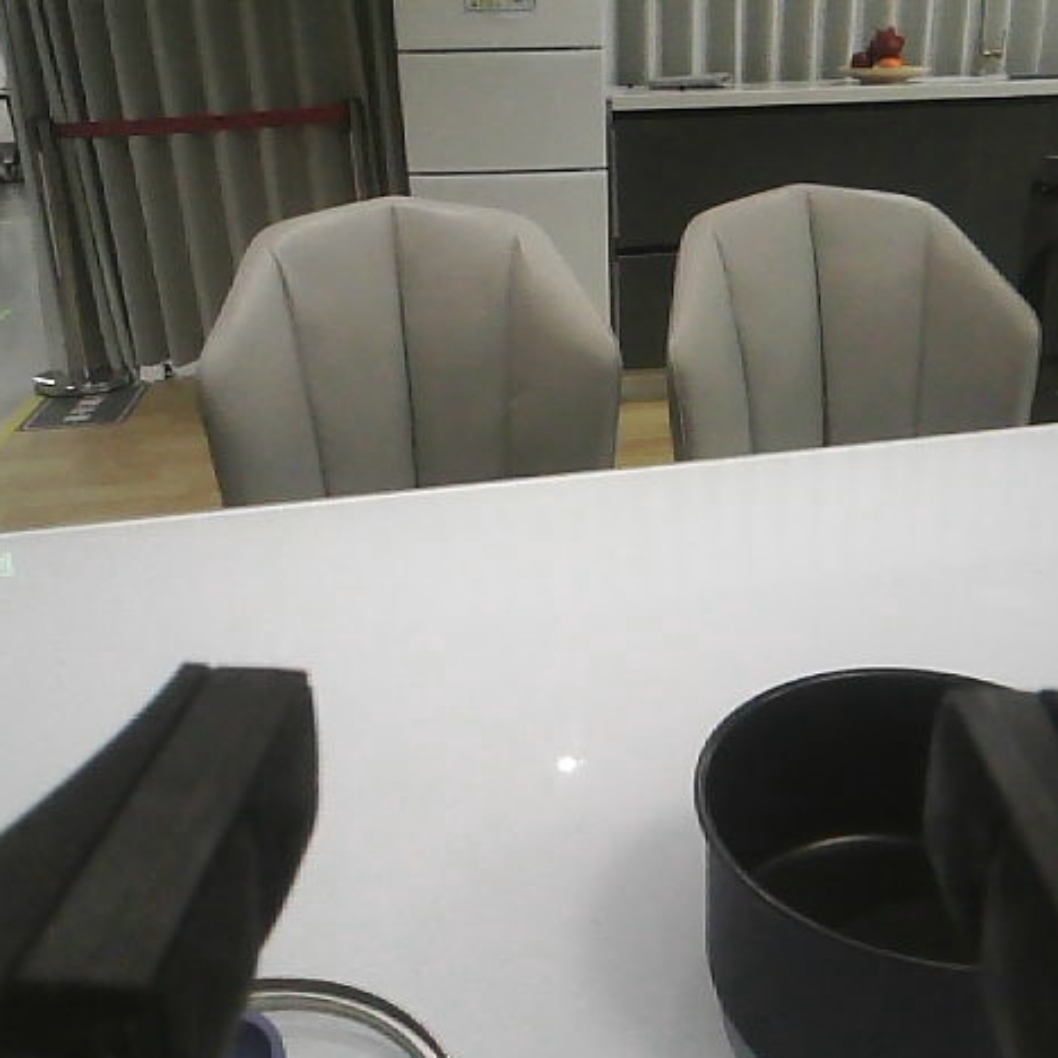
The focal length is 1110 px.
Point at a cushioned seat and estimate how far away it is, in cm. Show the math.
Pixel: (403, 340)
Endpoints: (202, 363), (600, 321)
Apparent size = sqrt((600 - 202)**2 + (363 - 321)**2) = 400 px
Real size ~ 41.5 cm
Distance from the camera = focal length * real size / apparent size = 1110 * 41.5 / 400 = 115.2 cm
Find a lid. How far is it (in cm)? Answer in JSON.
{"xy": [306, 1029], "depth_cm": 42.5}
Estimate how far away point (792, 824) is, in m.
0.49
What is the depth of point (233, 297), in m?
1.17
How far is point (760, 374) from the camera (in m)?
1.33
